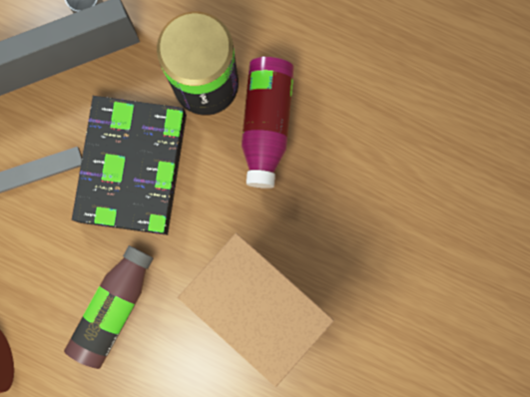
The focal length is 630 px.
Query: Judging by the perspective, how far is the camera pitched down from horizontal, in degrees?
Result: 81°
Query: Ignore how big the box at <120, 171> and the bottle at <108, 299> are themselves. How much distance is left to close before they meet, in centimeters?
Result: 1.8 cm
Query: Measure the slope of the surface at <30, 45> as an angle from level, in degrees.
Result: 0°
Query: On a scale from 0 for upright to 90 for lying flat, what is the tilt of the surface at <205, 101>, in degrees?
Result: 0°
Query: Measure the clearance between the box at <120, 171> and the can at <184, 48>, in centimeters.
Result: 0.4 cm
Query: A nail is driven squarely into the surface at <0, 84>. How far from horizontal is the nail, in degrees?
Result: 0°
